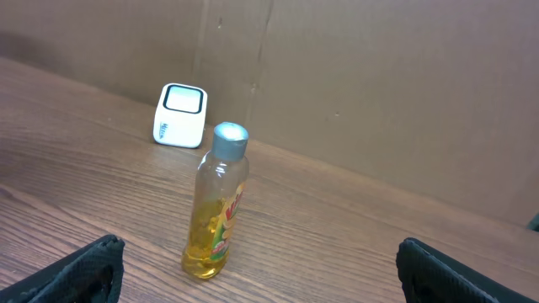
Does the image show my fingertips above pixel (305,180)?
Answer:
no
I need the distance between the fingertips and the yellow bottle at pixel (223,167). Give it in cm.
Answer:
around 15.2 cm
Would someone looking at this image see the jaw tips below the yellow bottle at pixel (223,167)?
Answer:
yes
